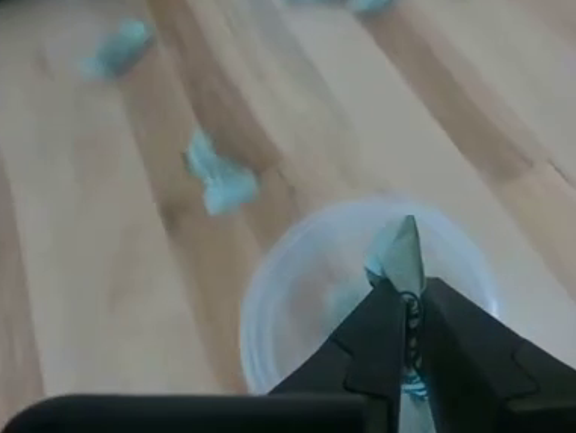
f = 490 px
Which is farther from the spot the photo was taken from, point <118, 26> or point <475, 32>?
Options: point <118, 26> | point <475, 32>
Answer: point <118, 26>
Which is farther from the spot the photo was taken from, point <85, 12> or point <111, 233>?
Options: point <85, 12> | point <111, 233>
Answer: point <85, 12>
Which is farther from the spot the photo was taken from, point <458, 20> or point <442, 395>?
Options: point <458, 20> | point <442, 395>
Answer: point <458, 20>
Estimate depth: point <213, 115>.
Options: 337 mm | 530 mm
Answer: 337 mm
